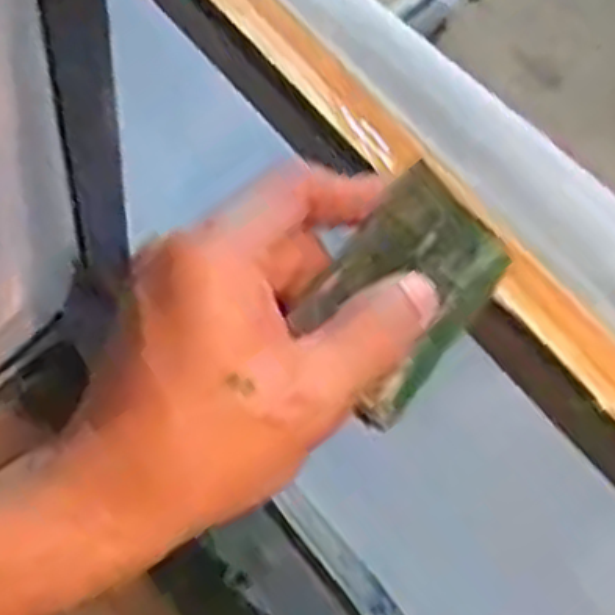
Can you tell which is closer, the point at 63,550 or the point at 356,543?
the point at 63,550

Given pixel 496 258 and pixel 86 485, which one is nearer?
pixel 86 485

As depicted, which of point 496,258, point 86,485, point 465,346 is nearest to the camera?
point 86,485

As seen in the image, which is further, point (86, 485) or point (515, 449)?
point (515, 449)

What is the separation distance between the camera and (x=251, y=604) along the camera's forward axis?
2.767 ft

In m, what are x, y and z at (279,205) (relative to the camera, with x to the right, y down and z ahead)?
(-0.009, -0.032, 0.326)

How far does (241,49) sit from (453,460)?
43.9 centimetres

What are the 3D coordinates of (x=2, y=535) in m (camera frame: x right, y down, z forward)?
(-0.087, 0.065, 0.303)

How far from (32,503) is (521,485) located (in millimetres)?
649

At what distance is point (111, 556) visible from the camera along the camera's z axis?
30.8 cm

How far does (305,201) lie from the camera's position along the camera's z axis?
0.329 m

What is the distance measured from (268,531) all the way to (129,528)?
0.553 m

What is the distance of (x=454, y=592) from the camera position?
2.968 ft

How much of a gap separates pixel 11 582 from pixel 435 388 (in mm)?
627

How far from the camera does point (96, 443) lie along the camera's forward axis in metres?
0.306

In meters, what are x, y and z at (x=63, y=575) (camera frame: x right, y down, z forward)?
(-0.070, 0.077, 0.307)

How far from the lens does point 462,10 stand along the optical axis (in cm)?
117.5

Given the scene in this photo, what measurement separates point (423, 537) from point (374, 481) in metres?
0.062

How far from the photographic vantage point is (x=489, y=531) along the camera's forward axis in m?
0.903

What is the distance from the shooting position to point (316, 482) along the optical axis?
926 millimetres

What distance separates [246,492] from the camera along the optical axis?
31.4 centimetres

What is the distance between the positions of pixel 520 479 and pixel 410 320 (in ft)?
1.920

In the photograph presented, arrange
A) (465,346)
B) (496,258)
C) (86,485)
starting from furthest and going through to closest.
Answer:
1. (465,346)
2. (496,258)
3. (86,485)
